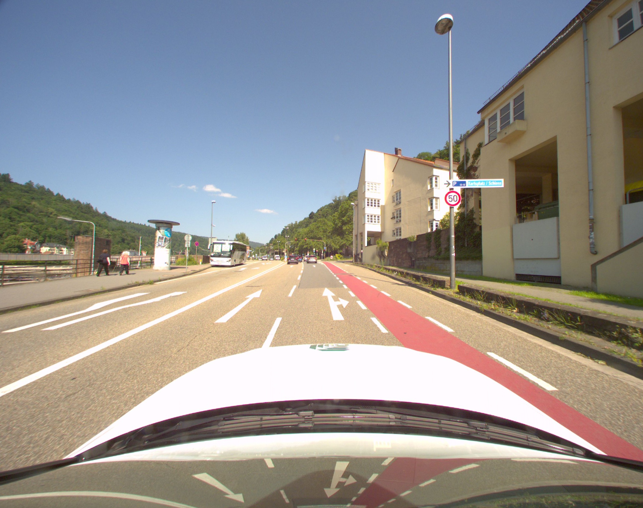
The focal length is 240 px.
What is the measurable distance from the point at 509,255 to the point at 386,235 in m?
29.0

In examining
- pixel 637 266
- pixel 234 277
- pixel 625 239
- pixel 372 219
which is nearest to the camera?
pixel 637 266

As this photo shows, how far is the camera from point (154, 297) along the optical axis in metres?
9.15

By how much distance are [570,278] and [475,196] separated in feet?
26.0

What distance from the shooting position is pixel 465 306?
6.63 meters

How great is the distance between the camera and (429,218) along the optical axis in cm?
2983

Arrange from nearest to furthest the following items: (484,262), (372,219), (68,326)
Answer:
(68,326), (484,262), (372,219)

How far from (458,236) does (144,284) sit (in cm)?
1943

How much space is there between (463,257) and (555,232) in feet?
17.6

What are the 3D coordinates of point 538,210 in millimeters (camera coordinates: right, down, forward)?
(9096, -1760, 10303)

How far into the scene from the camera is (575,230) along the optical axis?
867 cm

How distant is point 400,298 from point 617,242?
6.89 m

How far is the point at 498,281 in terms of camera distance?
10504mm

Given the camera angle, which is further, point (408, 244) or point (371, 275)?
point (408, 244)

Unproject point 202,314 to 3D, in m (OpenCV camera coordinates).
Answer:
(-3.22, 1.58, 6.27)

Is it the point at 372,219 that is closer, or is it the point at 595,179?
the point at 595,179

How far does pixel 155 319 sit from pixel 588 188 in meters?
13.7

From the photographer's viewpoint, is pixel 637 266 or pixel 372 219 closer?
pixel 637 266

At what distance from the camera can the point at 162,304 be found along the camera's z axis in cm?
762

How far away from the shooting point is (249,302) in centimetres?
777

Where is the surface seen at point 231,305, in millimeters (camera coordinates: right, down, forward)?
(-2897, 1593, 7363)

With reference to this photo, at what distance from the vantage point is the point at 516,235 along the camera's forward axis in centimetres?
1113

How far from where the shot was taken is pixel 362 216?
41773 millimetres
